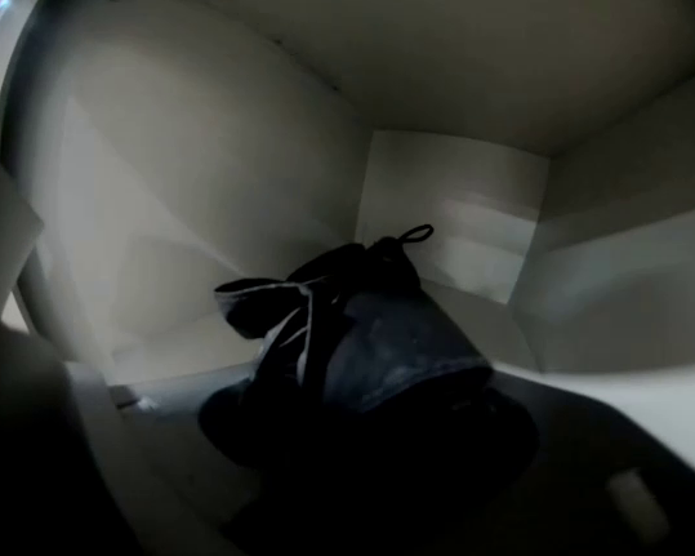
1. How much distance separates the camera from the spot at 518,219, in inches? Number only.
8.3
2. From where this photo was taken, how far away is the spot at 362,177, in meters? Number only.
0.295
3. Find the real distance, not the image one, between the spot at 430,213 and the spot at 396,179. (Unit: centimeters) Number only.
7.6
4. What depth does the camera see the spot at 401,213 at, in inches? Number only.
11.5
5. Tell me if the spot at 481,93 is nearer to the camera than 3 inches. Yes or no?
No
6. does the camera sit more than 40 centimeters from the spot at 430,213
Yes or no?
No
